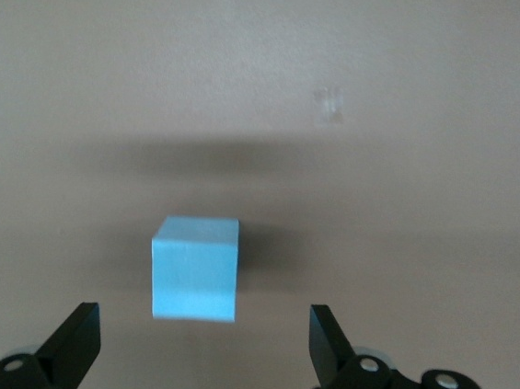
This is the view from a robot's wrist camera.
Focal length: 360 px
wrist-cam gripper alignment to the blue block located at <193, 248> (centimeters; count right and up as positive) ... (-1.3, 0.8)
approach-axis distance from the jaw tips to the blue block located at <193, 248> (centimeters) ... 7.3
